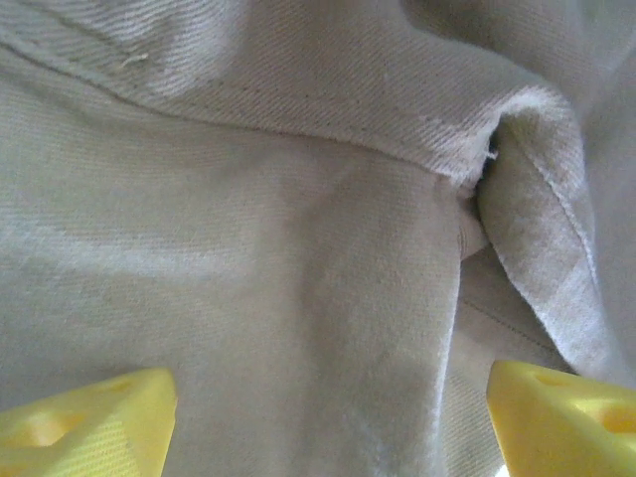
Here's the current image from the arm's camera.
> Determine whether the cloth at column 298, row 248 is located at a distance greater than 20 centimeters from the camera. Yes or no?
No
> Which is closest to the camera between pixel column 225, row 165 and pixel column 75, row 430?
Pixel column 75, row 430
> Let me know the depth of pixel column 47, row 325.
9.0 centimeters
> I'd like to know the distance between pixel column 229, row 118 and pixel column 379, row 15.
4.5 centimeters
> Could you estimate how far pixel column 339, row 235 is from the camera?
10.5 centimeters
